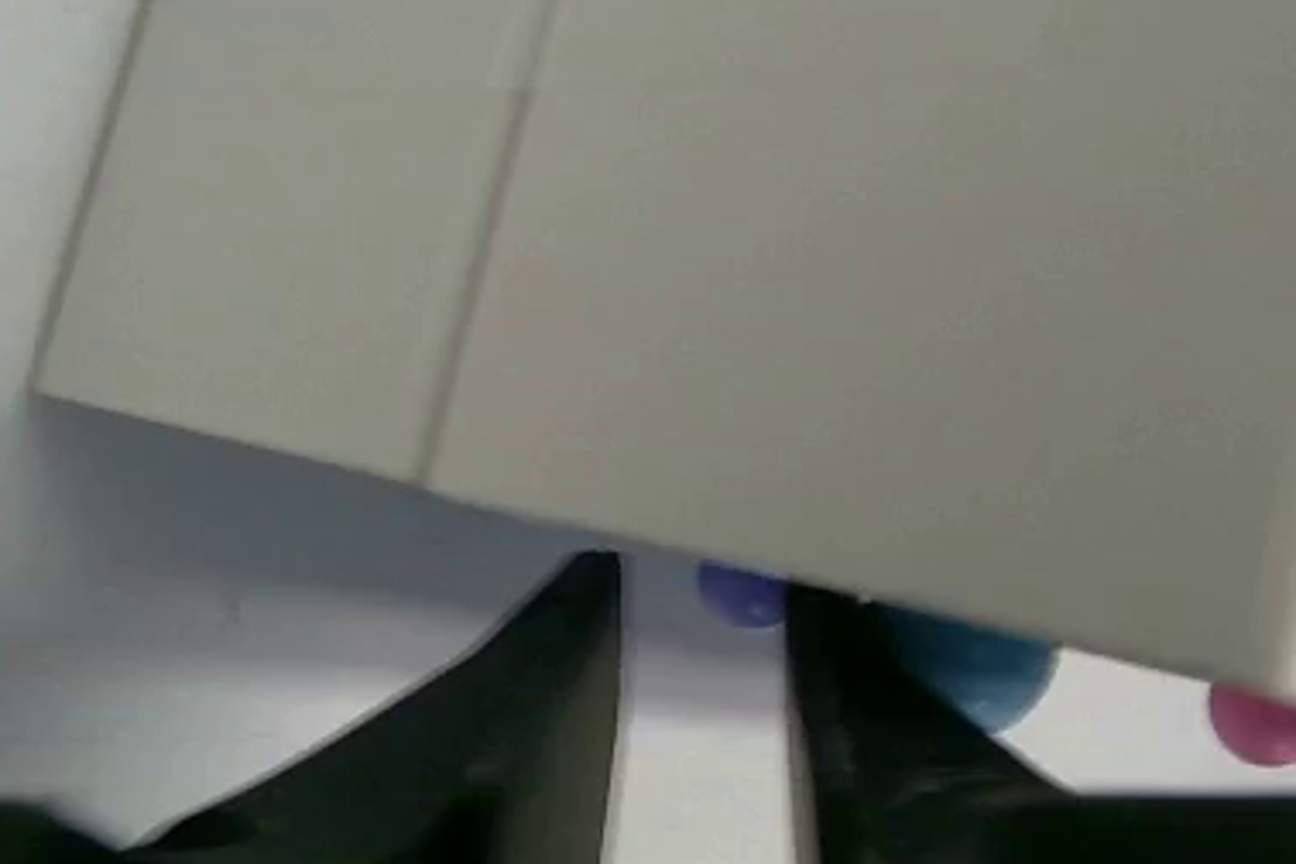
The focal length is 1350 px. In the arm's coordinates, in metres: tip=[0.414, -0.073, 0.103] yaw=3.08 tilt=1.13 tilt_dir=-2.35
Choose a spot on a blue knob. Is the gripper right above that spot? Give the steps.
Blue knob: pixel (989, 670)
Where the gripper would land: (700, 586)
Error right in the image ≈ -0.001 m
Error up in the image ≈ -0.002 m
Image right, in the arm's axes = (cos(yaw), sin(yaw)) = (cos(3.08), sin(3.08)) = (-0.998, 0.062)
Image up, in the arm's axes = (-sin(yaw), cos(yaw)) = (-0.062, -0.998)
Move = error right × image right + error up × image up = -0.001 × (-0.998, 0.062) + (-0.002) × (-0.062, -0.998) = (0.001, 0.002) m
Goal = tip + move = (0.414, -0.073) + (0.001, 0.002) = (0.415, -0.071) m
Length of the move = √(0.001² + 0.002²) = 0.002 m
Lined up (within 0.02 m)? 0.002 < 0.02, so yes
